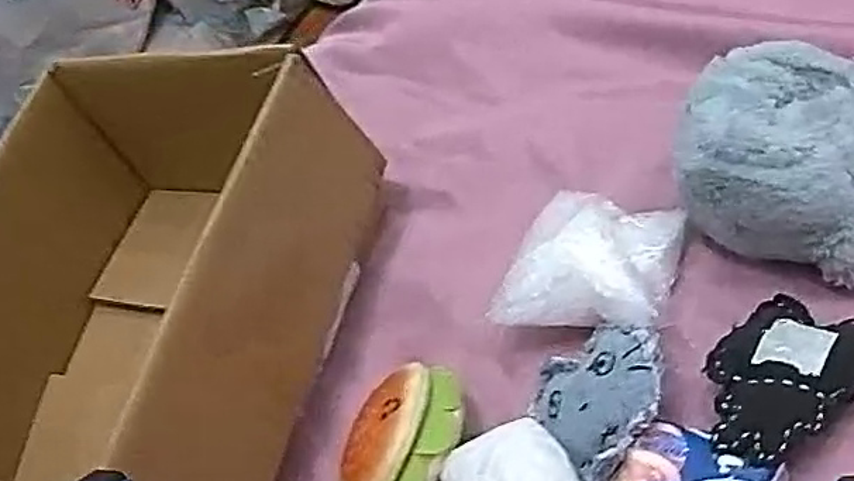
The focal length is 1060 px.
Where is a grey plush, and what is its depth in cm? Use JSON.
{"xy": [601, 385], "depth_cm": 34.7}
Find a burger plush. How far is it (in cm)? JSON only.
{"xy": [403, 442], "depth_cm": 35.2}
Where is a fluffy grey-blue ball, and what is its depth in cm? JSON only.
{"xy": [798, 165], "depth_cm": 33.2}
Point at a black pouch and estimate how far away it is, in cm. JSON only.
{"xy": [795, 371], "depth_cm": 31.9}
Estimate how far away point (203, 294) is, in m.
0.35
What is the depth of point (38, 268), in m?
0.46
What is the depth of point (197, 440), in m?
0.35
